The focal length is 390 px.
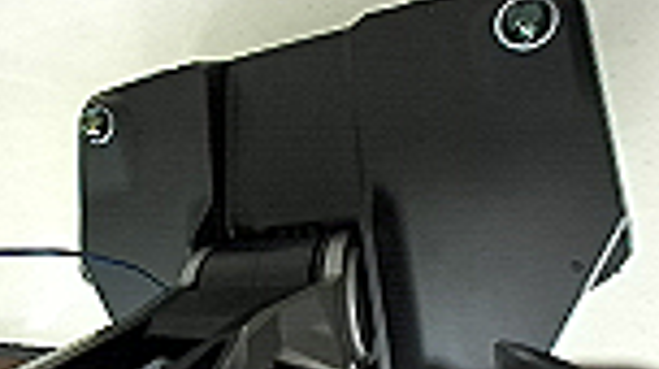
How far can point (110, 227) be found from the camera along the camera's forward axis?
541 mm

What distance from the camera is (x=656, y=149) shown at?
563 mm

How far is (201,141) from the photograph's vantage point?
49.9cm

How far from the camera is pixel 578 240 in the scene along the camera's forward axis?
37.1cm

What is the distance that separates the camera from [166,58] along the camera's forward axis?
0.837 meters

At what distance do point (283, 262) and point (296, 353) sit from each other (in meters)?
0.087

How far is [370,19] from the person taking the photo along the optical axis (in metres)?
0.430

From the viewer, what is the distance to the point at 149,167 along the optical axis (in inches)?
20.61

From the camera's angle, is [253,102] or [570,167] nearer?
[570,167]

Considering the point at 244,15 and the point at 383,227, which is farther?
the point at 244,15

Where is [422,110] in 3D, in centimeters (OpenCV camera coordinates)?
(9.7, -7.7, 41.2)

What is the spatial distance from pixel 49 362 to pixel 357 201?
30.7cm

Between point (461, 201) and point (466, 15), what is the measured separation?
19.1 cm

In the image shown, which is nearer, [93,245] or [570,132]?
[570,132]

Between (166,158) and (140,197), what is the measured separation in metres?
0.066

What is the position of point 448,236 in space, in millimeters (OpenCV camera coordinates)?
(120, 53, 399)

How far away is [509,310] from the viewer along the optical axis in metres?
0.385

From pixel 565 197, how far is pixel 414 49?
208 millimetres

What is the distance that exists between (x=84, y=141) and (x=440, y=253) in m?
0.512

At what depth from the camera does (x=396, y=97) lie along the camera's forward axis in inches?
16.47

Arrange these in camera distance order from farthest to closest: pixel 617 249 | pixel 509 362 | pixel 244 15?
pixel 244 15 → pixel 617 249 → pixel 509 362

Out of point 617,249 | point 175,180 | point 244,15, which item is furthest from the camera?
point 244,15

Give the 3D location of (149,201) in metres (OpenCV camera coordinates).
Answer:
(-0.241, 0.023, 0.520)
